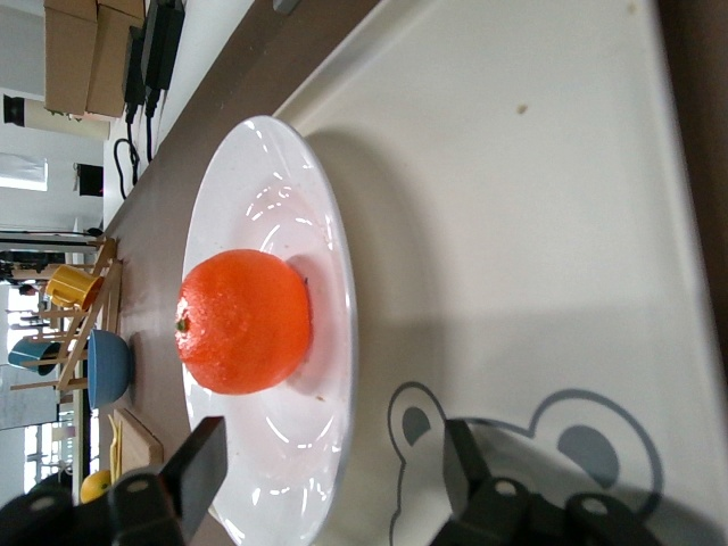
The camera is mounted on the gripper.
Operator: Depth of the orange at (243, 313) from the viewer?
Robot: 19.8 centimeters
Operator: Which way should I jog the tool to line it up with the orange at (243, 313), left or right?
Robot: left
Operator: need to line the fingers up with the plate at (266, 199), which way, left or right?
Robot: left
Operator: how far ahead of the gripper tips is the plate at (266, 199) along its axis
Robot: 10.9 centimeters
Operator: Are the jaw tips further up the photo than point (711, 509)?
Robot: yes
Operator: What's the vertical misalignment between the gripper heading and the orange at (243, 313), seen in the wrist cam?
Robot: up by 3.8 centimeters
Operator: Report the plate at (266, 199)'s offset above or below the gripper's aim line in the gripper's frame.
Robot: up by 9.2 centimeters
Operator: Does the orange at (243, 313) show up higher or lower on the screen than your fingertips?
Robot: higher
